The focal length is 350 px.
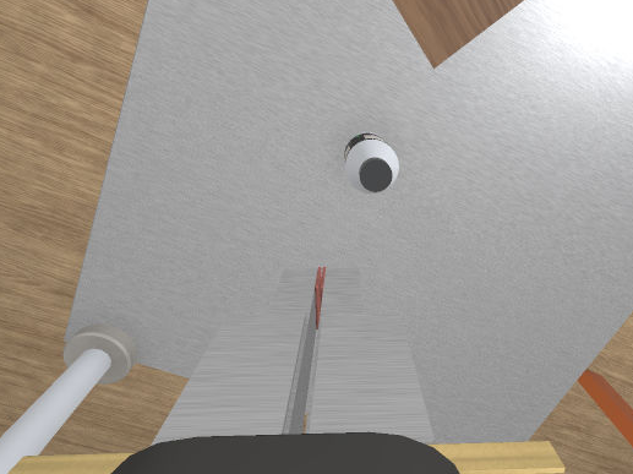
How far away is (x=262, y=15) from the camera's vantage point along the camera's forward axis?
0.377m

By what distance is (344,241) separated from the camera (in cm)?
47.4

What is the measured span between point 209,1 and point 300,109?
142 mm

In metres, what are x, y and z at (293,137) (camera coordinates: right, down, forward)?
(-0.026, -0.120, 0.425)

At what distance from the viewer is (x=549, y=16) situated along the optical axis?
353 mm

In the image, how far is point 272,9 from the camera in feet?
1.228

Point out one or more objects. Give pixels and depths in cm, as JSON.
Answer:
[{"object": "bottle", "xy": [370, 163], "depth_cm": 30.9}]

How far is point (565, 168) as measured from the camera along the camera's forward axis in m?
0.415

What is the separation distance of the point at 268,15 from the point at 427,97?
19.9 cm

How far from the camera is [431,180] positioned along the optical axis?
0.434 m

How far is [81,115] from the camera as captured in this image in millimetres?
1058

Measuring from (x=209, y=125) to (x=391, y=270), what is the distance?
296mm

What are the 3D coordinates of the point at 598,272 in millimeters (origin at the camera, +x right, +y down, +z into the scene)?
(409, 52, 468)

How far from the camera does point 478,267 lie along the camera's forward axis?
477mm
